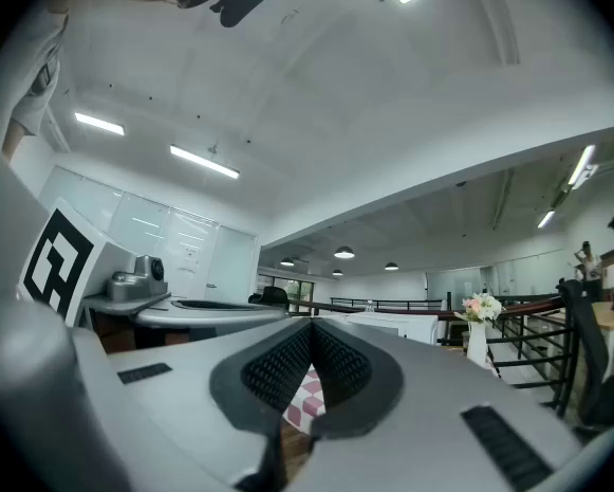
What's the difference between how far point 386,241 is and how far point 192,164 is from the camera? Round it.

8 feet.

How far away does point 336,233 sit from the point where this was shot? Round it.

16 feet.

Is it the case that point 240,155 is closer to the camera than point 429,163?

No.

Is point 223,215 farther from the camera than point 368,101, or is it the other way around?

Point 223,215.

